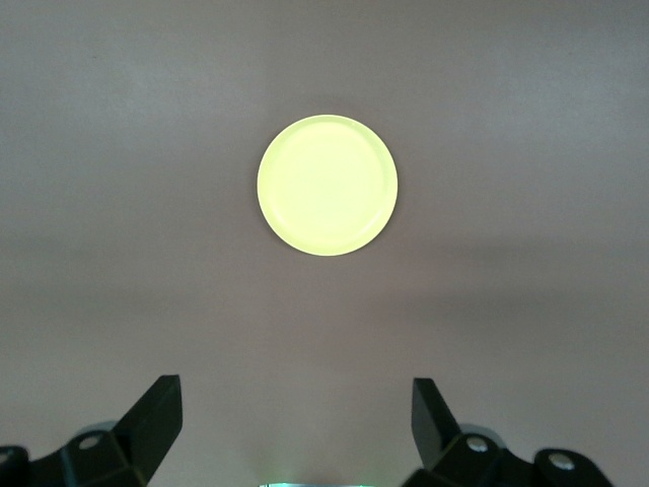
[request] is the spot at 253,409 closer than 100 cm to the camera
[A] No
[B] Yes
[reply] B
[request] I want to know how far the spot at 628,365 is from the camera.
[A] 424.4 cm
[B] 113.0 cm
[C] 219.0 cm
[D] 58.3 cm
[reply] D
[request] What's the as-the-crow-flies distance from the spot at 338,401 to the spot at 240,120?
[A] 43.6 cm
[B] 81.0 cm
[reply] A
